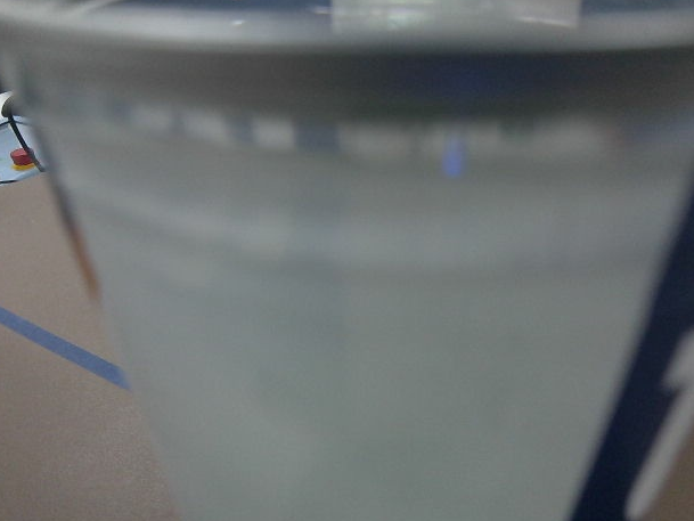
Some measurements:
- Check whether the distance from the camera to the blurred can wall located at (x=362, y=307) is below 5 inches. True or false?
- false
- Of the two, point (x=52, y=344) and point (x=434, y=275), which one is farther back?
- point (x=52, y=344)
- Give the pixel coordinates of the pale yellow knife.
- not found
- How far do you reckon point (x=244, y=216) is from point (x=251, y=277), in inches? No need to be exact.
- around 1 inch
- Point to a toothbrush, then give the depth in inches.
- toothbrush not found
